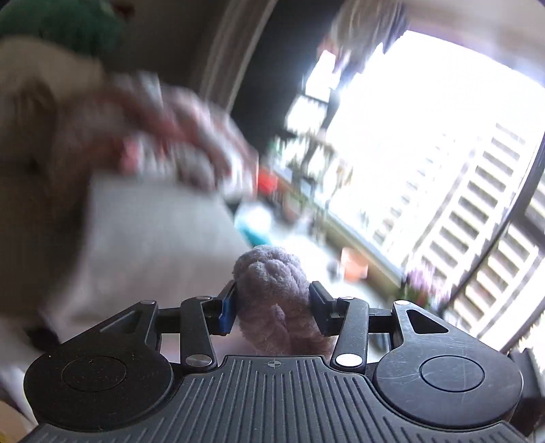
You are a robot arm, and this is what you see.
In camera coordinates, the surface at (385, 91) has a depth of 205.1 cm.
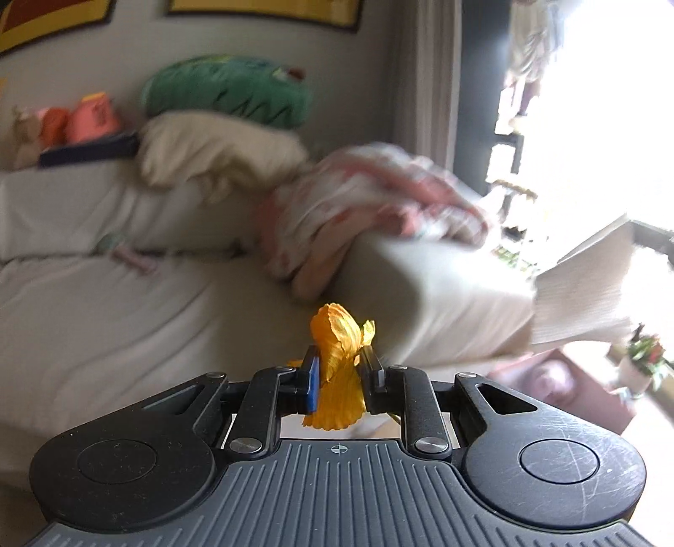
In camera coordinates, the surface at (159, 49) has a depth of 72.8 cm.
